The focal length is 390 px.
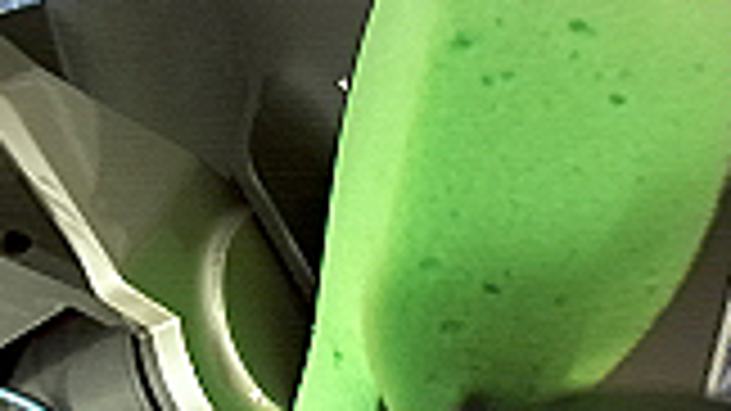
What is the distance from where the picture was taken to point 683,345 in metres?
0.157

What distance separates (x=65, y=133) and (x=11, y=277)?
0.184 feet

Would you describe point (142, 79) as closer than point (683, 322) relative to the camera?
No

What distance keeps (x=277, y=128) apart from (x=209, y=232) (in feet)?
0.201

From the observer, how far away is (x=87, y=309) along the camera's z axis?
0.138 meters

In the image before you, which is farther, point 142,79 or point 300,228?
point 142,79

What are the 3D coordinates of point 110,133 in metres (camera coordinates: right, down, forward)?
(-0.106, -0.030, 0.161)

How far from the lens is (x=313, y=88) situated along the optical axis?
0.204m

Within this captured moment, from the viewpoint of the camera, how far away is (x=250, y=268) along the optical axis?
16.7cm

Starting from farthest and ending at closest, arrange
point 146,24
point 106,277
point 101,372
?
point 146,24 > point 101,372 > point 106,277

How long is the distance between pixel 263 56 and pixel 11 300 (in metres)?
0.156

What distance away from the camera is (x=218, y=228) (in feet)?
0.546

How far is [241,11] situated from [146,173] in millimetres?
111

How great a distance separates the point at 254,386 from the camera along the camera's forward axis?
144mm

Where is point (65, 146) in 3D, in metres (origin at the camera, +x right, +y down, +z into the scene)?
(-0.113, -0.022, 0.145)

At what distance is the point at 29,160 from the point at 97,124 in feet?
0.097

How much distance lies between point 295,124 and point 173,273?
0.094 m

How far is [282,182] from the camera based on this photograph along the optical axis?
0.597 feet

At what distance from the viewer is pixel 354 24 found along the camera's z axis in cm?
19.2

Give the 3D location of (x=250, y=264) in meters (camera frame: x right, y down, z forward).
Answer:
(-0.049, 0.025, 0.168)

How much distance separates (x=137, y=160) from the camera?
0.524 ft

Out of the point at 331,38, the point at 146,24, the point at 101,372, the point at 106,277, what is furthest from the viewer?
the point at 146,24
